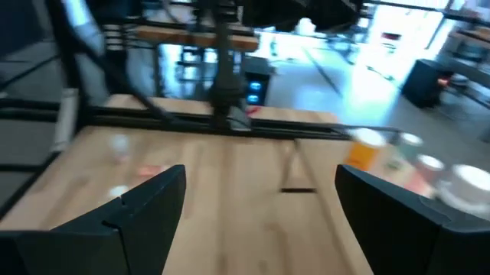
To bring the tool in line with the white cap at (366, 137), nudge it right.
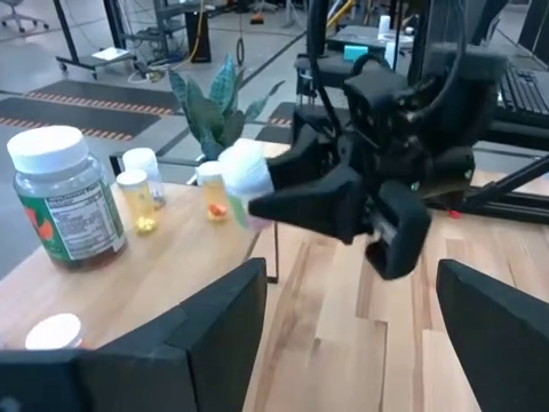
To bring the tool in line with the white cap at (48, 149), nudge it left.
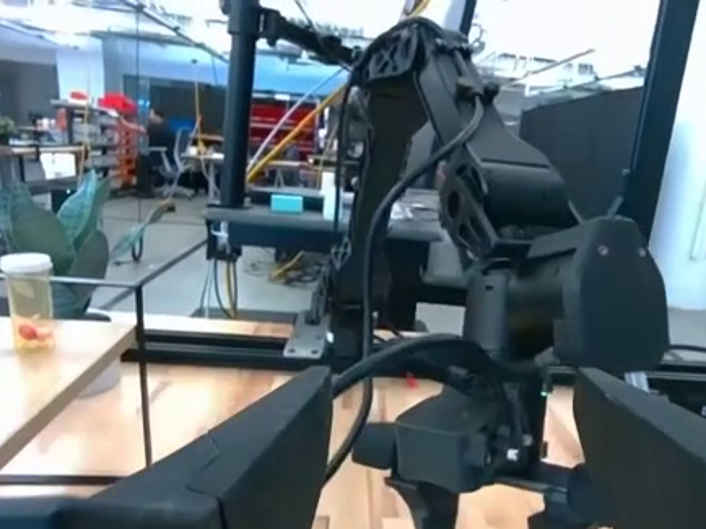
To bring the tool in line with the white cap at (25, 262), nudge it left.
